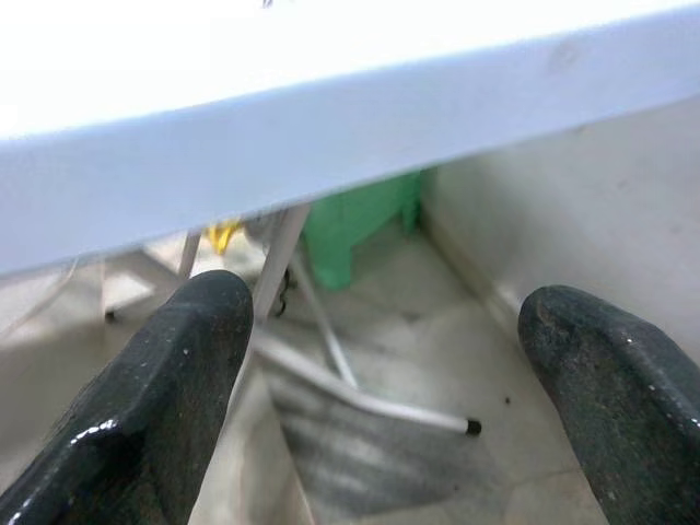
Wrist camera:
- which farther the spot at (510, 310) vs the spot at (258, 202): the spot at (510, 310)
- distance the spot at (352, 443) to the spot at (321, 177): 73.8 cm
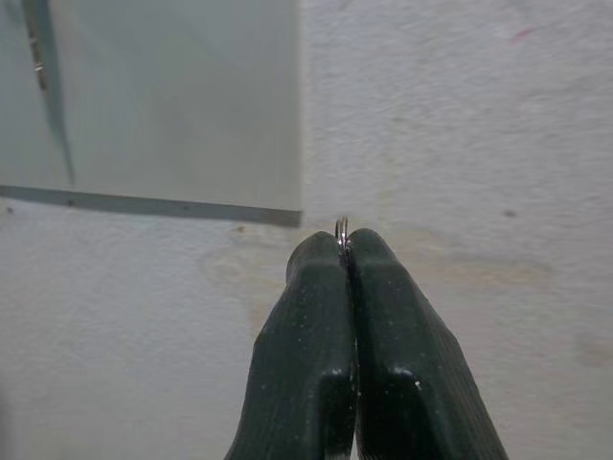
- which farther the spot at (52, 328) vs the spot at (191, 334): the spot at (52, 328)
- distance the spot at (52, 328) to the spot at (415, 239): 28.6 cm
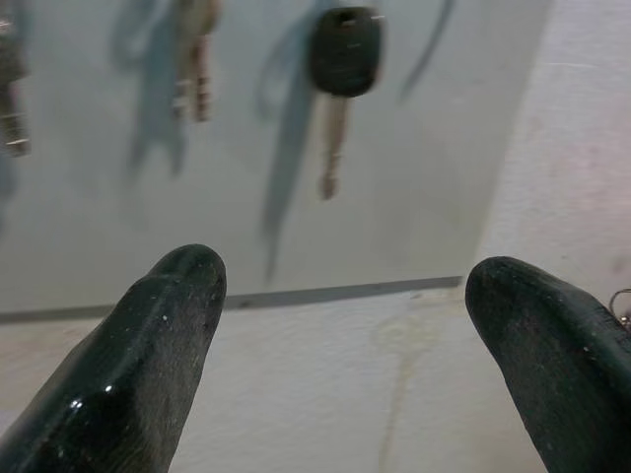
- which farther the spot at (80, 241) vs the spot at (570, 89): the spot at (570, 89)
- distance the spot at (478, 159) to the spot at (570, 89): 7.3 cm
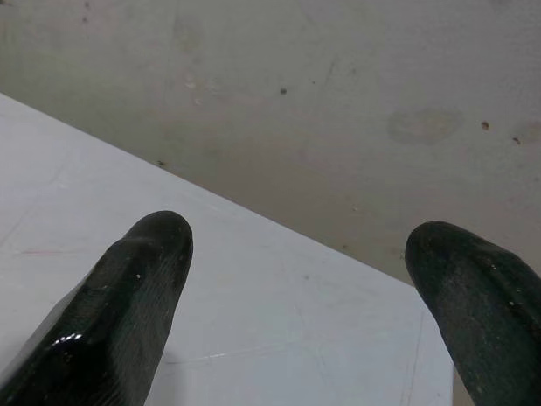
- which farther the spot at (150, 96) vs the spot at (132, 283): the spot at (150, 96)
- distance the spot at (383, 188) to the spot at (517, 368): 38.3 cm
